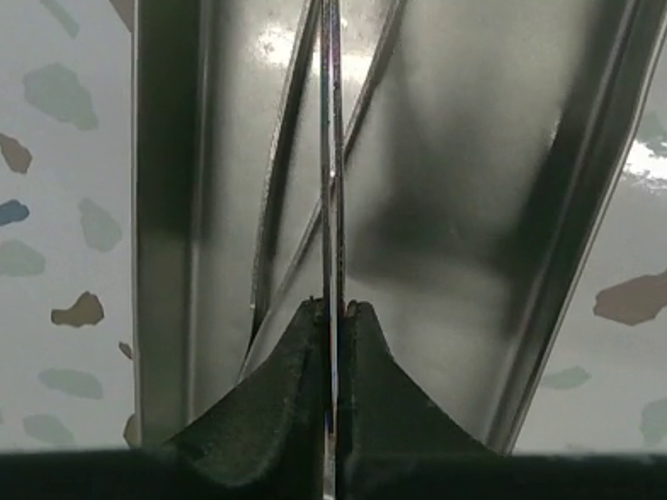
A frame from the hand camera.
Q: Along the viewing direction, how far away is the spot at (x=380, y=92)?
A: Looks like 14.1cm.
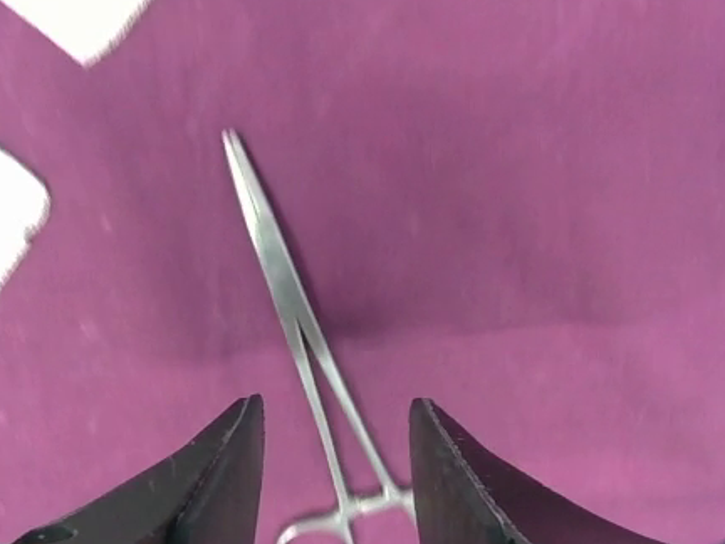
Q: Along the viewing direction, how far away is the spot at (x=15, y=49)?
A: Looks like 12.8cm.
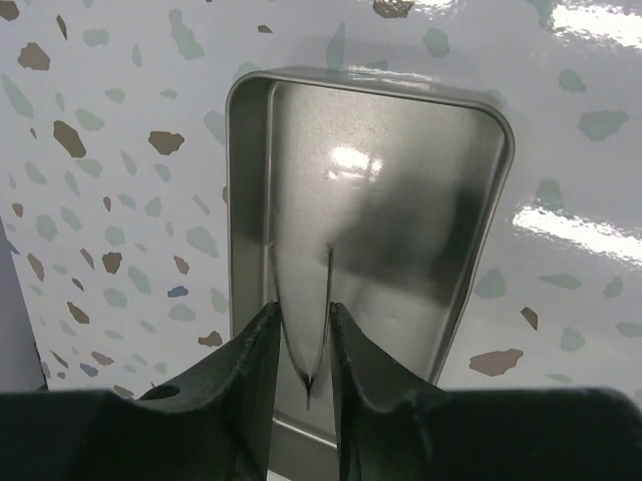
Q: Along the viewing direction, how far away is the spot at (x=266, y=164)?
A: Looks like 16.0cm.
